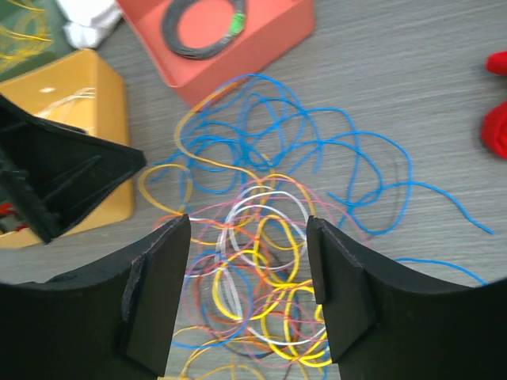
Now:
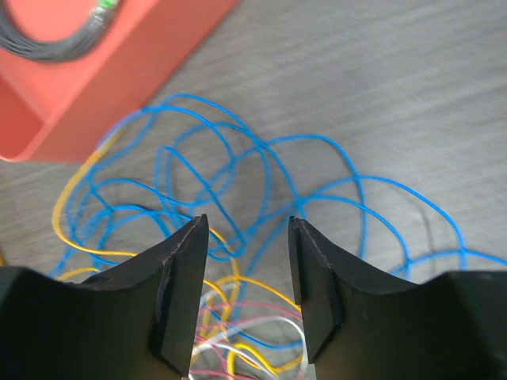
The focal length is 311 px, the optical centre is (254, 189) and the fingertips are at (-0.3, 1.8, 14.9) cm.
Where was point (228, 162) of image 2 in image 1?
[280, 120]
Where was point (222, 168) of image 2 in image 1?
[276, 123]
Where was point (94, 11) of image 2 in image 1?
[224, 35]
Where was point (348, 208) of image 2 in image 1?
[348, 151]
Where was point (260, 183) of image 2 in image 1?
[297, 133]
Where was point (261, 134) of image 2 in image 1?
[304, 106]
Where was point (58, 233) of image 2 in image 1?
[174, 140]
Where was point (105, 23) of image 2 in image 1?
[229, 42]
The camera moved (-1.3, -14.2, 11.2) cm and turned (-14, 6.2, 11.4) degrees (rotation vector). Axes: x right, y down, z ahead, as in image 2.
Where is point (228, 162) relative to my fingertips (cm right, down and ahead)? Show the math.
In image 1: (280, 120)
Lens distortion: small
Corrected for the turn = (280, 120) rotated by (14, -6.2, -11.4) degrees = (224, 34)
Parallax in y = 34 - 162 = -128 px
Pixels from centre = 34 - 189 = -155 px
Depth = (focal length * move down - pixels from centre * move ahead) / parallax = (311 * (-14.2) - (-155) * 11.2) / (-128) = (-4416.2 - (-1736)) / (-128) = -2680.2 / (-128) = 20.9 cm
Right of the camera = (x - centre x) * depth / focal length = (228 - 254) * 20.9 / 311 = -1.7 cm
Down from the camera = (y - centre y) * depth / focal length = (162 - 189) * 20.9 / 311 = -1.8 cm
Offset = (right, down, depth) - fingertips = (-1.7, -1.8, 20.9) - (-0.3, 1.8, 14.9) = (-1.4, -3.6, 6.0) cm
Between the fingers? no
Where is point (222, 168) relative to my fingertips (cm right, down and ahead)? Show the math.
In image 1: (276, 123)
Lens distortion: small
Corrected for the turn = (276, 123) rotated by (14, -6.2, -11.4) degrees = (220, 38)
Parallax in y = 38 - 168 = -130 px
Pixels from centre = 38 - 189 = -151 px
Depth = (focal length * move down - pixels from centre * move ahead) / parallax = (311 * (-14.2) - (-151) * 11.2) / (-130) = (-4416.2 - (-1691.2)) / (-130) = -2725 / (-130) = 21.0 cm
Right of the camera = (x - centre x) * depth / focal length = (222 - 254) * 21.0 / 311 = -2.2 cm
Down from the camera = (y - centre y) * depth / focal length = (168 - 189) * 21.0 / 311 = -1.4 cm
Offset = (right, down, depth) - fingertips = (-2.2, -1.4, 21.0) - (-0.3, 1.8, 14.9) = (-1.9, -3.2, 6.1) cm
Between the fingers? no
